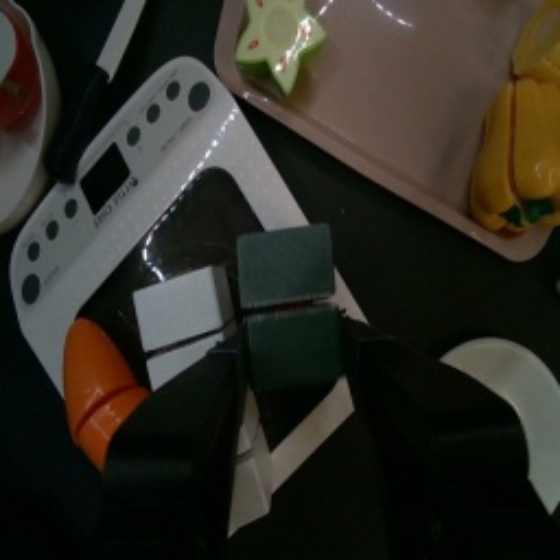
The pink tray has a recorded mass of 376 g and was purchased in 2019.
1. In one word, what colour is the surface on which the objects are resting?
Black
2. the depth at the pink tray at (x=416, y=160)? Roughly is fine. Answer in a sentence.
From the viewpoint of this photo, the pink tray at (x=416, y=160) is 20 centimetres away.
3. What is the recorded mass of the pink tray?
The recorded mass of the pink tray is 376 g.
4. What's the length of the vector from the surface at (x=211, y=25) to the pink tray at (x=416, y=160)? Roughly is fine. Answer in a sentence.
Going straight from the surface at (x=211, y=25) to the pink tray at (x=416, y=160) covers 13 centimetres.
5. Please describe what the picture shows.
A black gripper holds a dark green block above a white and black toy appliance, surrounded by toy food, a knife, a pink tray and white dishes on a dark surface.
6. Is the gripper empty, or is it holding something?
The gripper is holding a dark green block.
